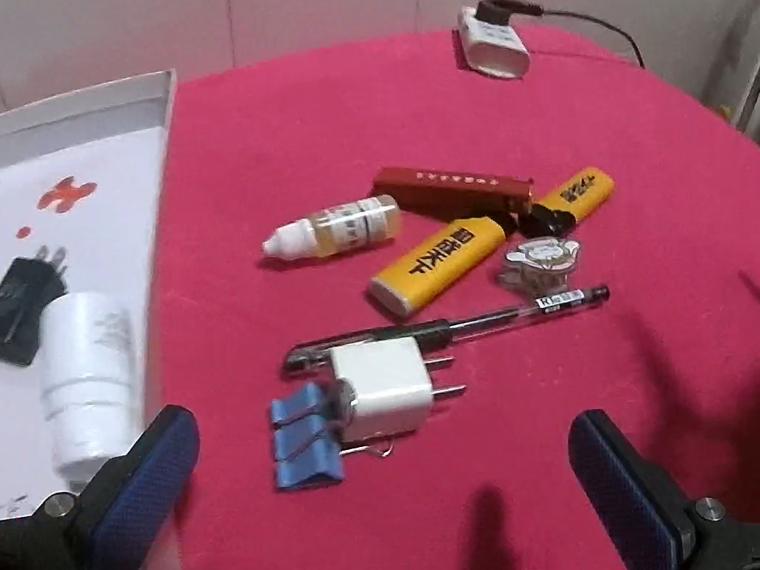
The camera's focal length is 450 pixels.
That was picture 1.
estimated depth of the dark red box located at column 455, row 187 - 21 centimeters
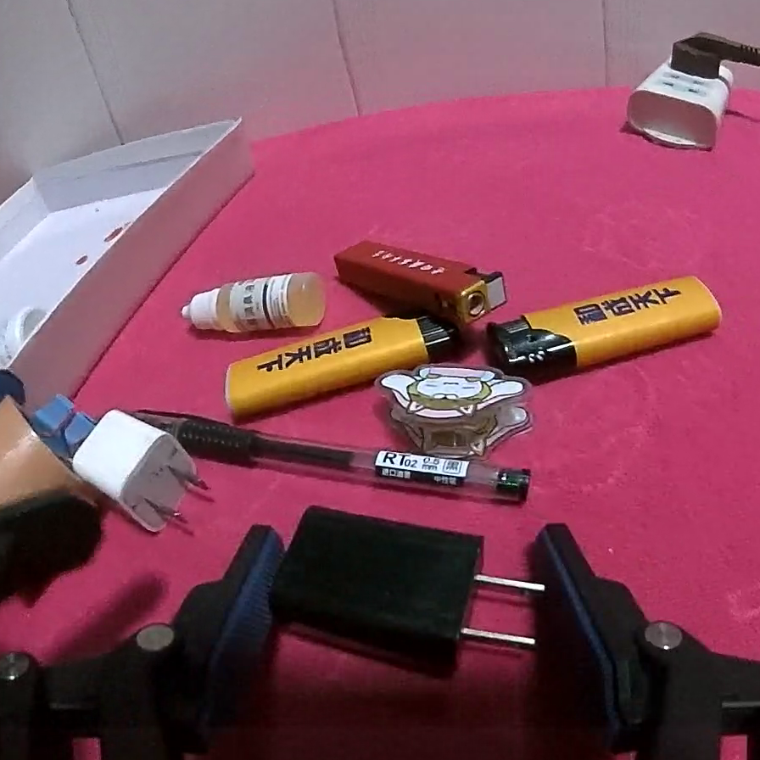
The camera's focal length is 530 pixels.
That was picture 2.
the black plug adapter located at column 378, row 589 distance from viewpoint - 10 centimeters
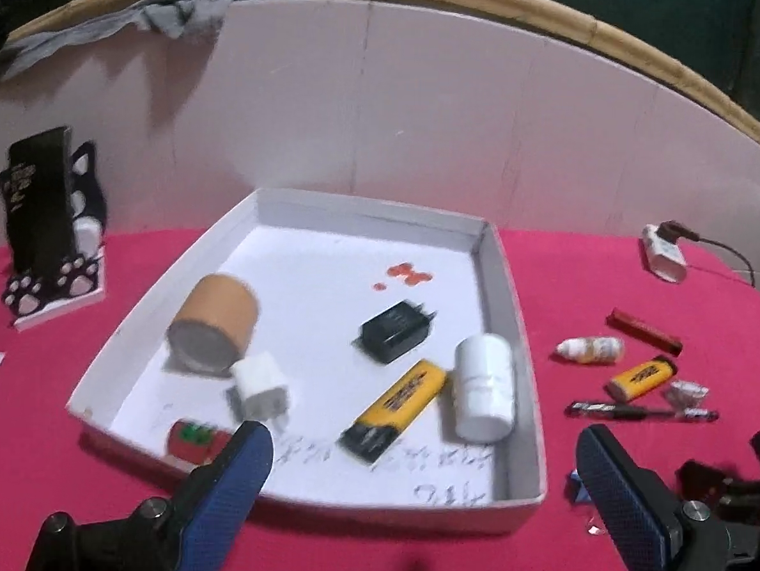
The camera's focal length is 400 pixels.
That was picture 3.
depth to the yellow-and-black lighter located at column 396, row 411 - 21 centimeters
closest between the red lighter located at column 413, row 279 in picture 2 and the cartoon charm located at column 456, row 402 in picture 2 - the cartoon charm
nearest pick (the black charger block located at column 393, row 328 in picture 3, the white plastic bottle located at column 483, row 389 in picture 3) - the white plastic bottle
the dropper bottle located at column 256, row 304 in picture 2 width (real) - 2 centimeters
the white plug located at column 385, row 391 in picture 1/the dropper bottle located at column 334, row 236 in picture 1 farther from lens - the dropper bottle
